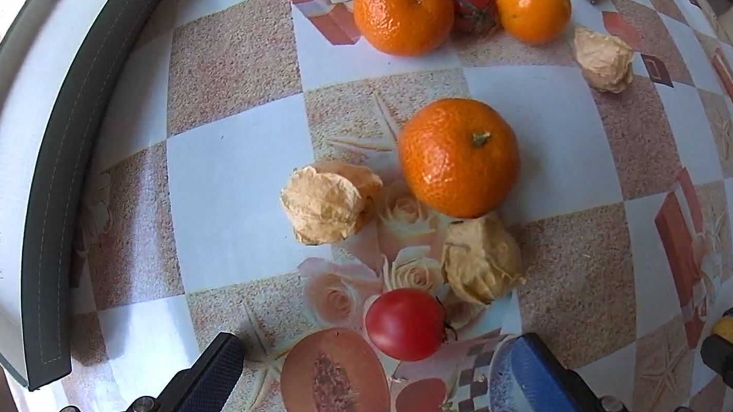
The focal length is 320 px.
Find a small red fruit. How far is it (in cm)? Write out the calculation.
Location: (405, 322)
Opposite edges: (365, 327), (445, 322)
Apparent size = √((445 - 365)² + (327 - 322)²) = 80 px
True size ≈ 2.5 cm
Distance = focal length × true size / apparent size = 320 × 2.5 / 80 = 10.0 cm
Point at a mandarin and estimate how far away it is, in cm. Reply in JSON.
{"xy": [457, 146], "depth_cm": 7.9}
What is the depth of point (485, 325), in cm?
10.8
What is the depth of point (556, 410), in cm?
7.2
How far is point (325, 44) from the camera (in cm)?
10.9
